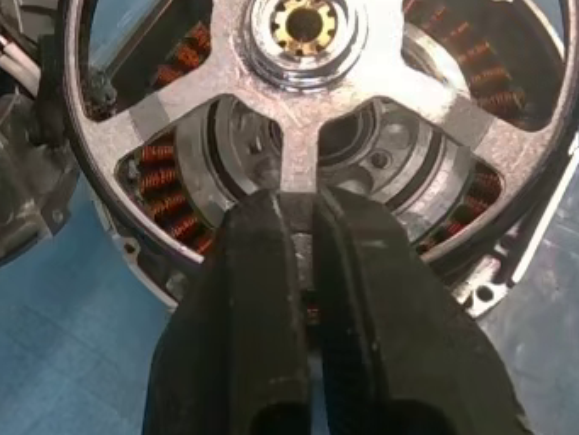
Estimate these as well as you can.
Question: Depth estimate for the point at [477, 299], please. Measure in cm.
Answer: 12.5 cm from the camera.

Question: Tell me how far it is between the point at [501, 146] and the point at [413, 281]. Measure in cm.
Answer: ~3.1 cm

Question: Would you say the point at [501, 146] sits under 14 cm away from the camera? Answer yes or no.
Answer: yes

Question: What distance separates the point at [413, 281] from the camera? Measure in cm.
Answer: Looks like 7.4 cm.

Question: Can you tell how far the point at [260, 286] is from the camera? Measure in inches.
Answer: Roughly 2.7 in.

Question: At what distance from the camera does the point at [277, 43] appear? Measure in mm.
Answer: Approximately 94 mm.

